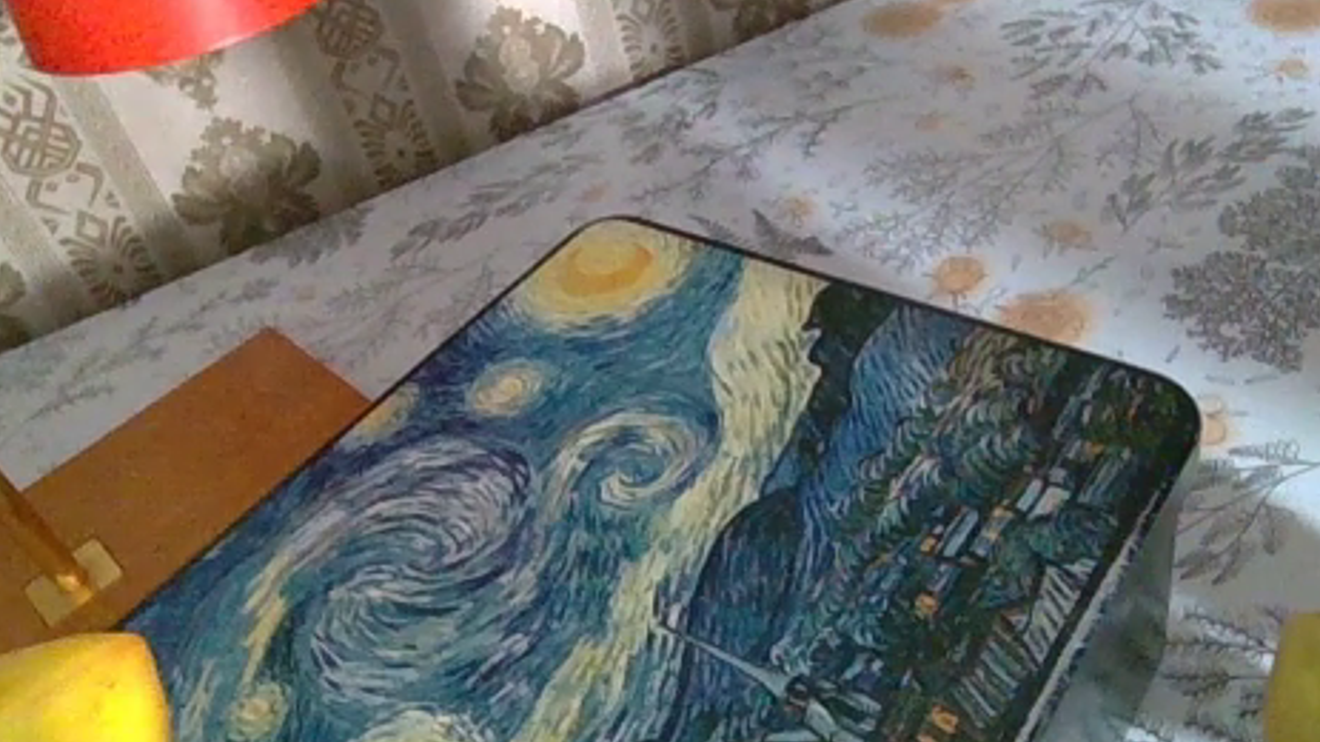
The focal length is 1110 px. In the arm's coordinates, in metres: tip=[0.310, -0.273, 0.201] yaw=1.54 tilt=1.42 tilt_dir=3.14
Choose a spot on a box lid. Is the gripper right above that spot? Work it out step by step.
Box lid: at (682, 589)
Where the gripper would land: below the image
Offset right in the image: about -0.022 m
Offset up in the image: about 0.087 m
Image right, in the arm's axes = (cos(yaw), sin(yaw)) = (cos(1.54), sin(1.54)) = (0.031, 1.000)
Image up, in the arm's axes = (-sin(yaw), cos(yaw)) = (-1.000, 0.031)
Move = offset right * image right + offset up * image up = -0.022 * (0.031, 1.000) + 0.087 * (-1.000, 0.031) = (-0.088, -0.019) m
Goal = tip + move = (0.310, -0.273) + (-0.088, -0.019) = (0.222, -0.292) m
Length of the move = sqrt((-0.088)^2 + (-0.019)^2) = 0.090 m
Lined up (within 0.02 m)? 0.090 >= 0.02, so no
